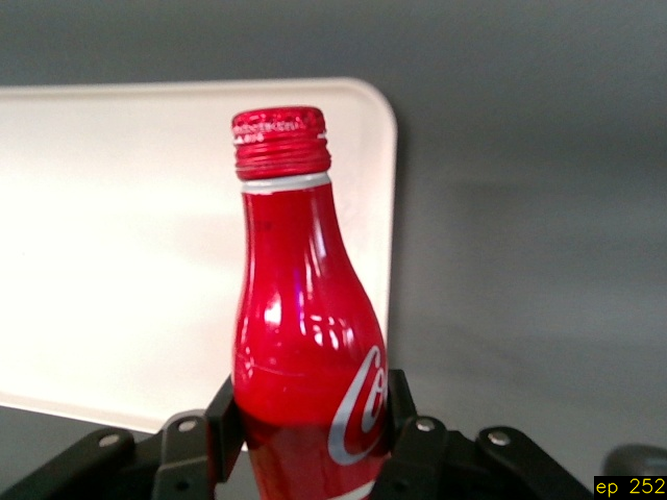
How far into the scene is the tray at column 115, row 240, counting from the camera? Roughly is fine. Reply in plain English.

Measured from the camera, the tray at column 115, row 240 is 0.31 m away.

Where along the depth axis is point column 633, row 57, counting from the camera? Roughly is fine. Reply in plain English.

In this image, the depth of point column 633, row 57 is roughly 0.23 m.

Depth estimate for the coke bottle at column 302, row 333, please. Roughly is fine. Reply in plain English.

The estimated depth of the coke bottle at column 302, row 333 from the camera is 0.10 m.

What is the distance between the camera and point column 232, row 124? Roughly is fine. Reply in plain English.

The estimated depth of point column 232, row 124 from the camera is 0.10 m.

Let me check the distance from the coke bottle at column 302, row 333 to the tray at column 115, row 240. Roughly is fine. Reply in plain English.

The estimated distance from the tray at column 115, row 240 to the coke bottle at column 302, row 333 is 0.27 m.

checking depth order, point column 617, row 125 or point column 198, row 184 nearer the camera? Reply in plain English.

Comparing how far point column 617, row 125 and point column 198, row 184 are from the camera, the nearer is point column 617, row 125.

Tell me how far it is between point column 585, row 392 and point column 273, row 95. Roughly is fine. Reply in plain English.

The distance separating point column 585, row 392 and point column 273, row 95 is roughly 0.28 m.

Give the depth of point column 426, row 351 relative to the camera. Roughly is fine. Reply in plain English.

Relative to the camera, point column 426, row 351 sits at a depth of 0.27 m.

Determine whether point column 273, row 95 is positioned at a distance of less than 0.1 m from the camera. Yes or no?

no

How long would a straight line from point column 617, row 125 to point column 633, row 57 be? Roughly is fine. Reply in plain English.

In the real scene, point column 617, row 125 and point column 633, row 57 are separated by 0.04 m, point to point.

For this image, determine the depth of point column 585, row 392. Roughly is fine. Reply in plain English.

From the viewpoint of this photo, point column 585, row 392 is 0.26 m away.

